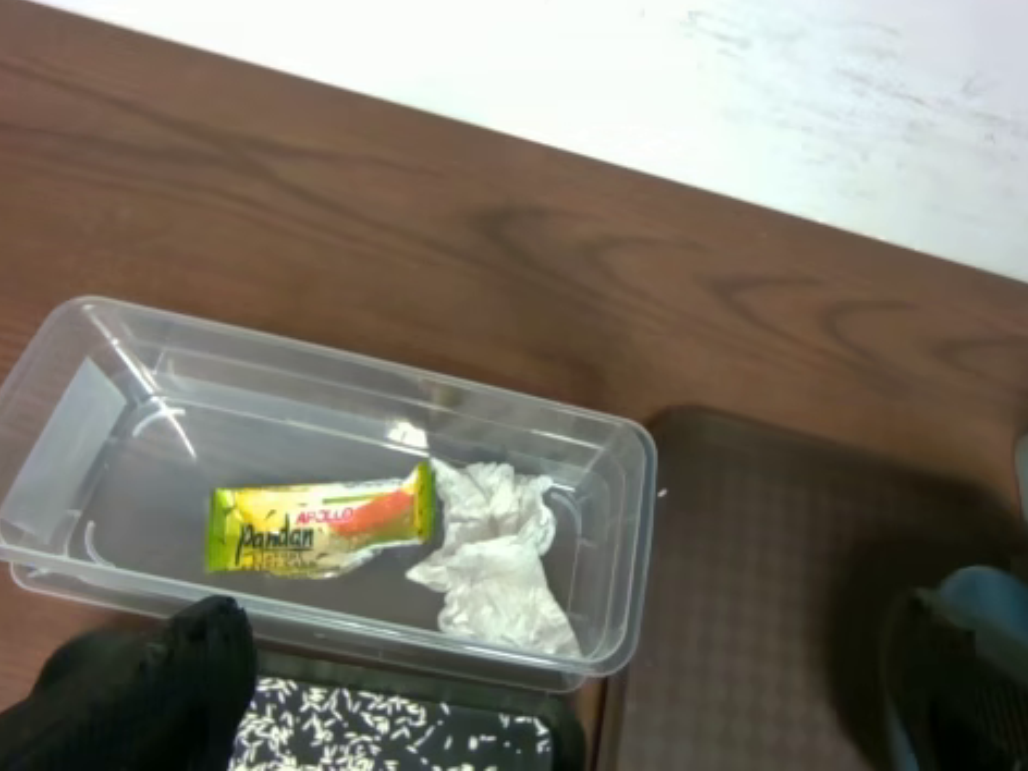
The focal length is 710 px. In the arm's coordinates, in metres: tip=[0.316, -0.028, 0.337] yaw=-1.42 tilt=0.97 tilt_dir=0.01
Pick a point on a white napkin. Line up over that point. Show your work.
White napkin: pixel (502, 608)
Where the gripper would land: (422, 730)
Offset right in the picture ≈ 0.036 m
Offset up in the picture ≈ 0.061 m
Picture right, in the arm's axes = (cos(yaw), sin(yaw)) = (cos(-1.42), sin(-1.42)) = (0.150, -0.989)
Picture up, in the arm's axes = (-sin(yaw), cos(yaw)) = (0.989, 0.150)
Move = offset right × picture right + offset up × picture up = 0.036 × (0.150, -0.989) + 0.061 × (0.989, 0.150) = (0.066, -0.026) m
New position = tip + move = (0.316, -0.028) + (0.066, -0.026) = (0.382, -0.054) m
Distance to move = √(0.066² + (-0.026)²) = 0.071 m
Lined up before the move (within 0.02 m)? 0.071 ≥ 0.02, so no
